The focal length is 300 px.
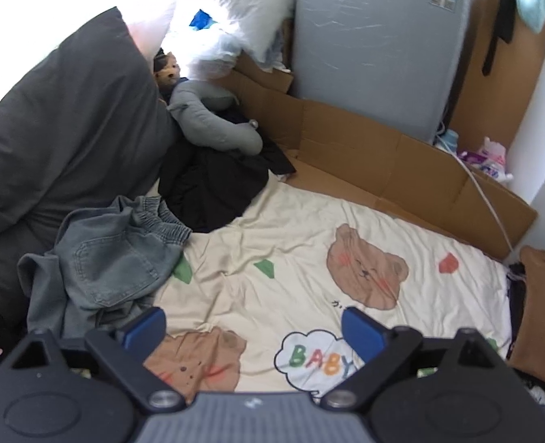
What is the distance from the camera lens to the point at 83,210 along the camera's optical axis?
52.8cm

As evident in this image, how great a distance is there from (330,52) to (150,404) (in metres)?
0.84

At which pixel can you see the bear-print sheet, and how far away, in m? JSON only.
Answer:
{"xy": [297, 246], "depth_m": 0.683}

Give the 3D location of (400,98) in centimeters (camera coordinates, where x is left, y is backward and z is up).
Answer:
(-33.8, -69.1, 32.5)

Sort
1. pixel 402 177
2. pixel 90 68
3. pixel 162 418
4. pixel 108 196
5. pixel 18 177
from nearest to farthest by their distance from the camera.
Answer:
pixel 162 418, pixel 18 177, pixel 90 68, pixel 108 196, pixel 402 177

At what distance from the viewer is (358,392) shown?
6.1cm

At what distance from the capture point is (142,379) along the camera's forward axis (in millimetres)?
63

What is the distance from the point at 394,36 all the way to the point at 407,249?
538 mm

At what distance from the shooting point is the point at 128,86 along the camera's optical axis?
0.57 metres

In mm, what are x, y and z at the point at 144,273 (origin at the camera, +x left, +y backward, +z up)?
(256, -556, -103)

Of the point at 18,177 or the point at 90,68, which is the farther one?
the point at 90,68

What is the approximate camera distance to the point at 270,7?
631mm

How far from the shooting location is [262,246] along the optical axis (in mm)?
669

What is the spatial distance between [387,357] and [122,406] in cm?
7.1

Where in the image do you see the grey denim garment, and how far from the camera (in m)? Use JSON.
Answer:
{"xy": [110, 266], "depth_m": 0.523}

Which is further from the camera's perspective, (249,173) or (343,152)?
(343,152)

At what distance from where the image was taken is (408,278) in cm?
64.2

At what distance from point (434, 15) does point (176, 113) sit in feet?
2.26

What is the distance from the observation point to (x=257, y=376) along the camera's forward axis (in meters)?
0.47
